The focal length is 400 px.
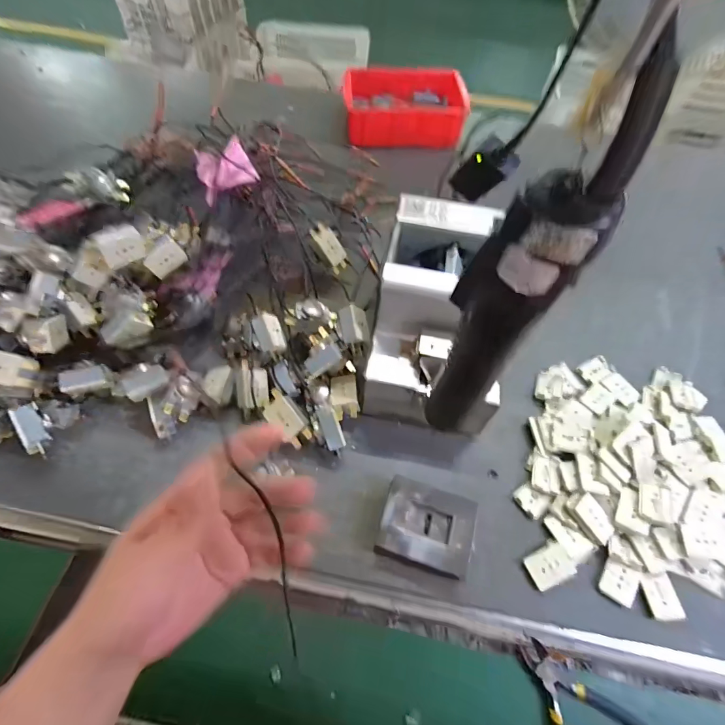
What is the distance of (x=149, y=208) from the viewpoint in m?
0.537

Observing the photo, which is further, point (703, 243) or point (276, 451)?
point (703, 243)

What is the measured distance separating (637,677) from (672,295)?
43.9cm

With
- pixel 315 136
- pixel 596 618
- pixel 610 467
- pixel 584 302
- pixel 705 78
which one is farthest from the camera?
pixel 705 78

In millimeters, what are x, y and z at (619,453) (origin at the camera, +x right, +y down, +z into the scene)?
(247, 87, 384)

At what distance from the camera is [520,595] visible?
34.8 centimetres

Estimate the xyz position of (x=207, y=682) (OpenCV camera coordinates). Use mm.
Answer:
(-127, 263, 329)

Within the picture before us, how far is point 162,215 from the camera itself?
55.2cm

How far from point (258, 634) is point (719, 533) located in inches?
16.48

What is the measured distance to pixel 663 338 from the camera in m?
0.494

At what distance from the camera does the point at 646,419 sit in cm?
40.5

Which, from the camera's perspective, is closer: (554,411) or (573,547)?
(573,547)

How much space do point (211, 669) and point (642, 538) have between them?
15.27 inches

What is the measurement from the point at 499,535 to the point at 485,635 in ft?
0.284

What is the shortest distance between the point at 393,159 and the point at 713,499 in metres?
0.603

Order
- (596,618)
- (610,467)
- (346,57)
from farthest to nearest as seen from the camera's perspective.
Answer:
1. (346,57)
2. (610,467)
3. (596,618)

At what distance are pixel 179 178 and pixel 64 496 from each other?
42.5 centimetres

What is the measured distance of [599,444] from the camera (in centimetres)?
39.4

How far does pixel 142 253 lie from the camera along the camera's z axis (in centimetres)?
39.9

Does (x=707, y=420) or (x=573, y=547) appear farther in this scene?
(x=707, y=420)

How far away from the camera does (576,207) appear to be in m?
0.144

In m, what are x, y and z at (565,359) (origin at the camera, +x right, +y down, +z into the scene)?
(0.238, -0.003, 0.469)

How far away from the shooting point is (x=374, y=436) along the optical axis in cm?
42.4
